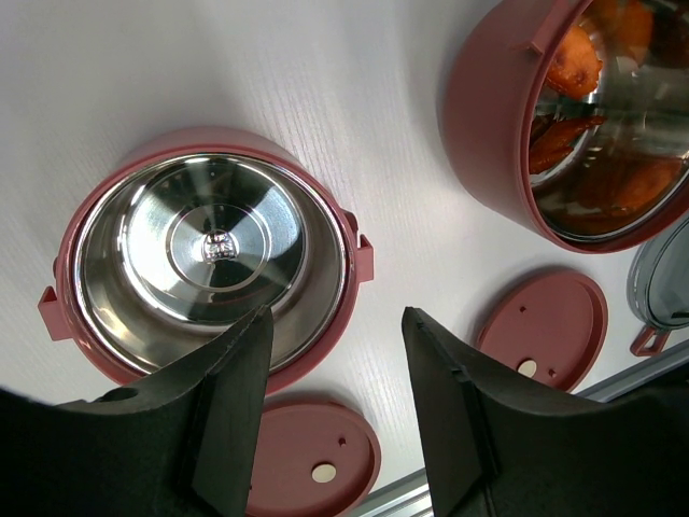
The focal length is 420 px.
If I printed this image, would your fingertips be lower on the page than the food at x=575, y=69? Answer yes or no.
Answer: yes
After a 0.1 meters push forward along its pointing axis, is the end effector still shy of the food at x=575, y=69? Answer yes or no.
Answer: yes
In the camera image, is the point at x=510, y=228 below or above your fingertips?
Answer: above
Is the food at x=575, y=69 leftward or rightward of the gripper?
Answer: right
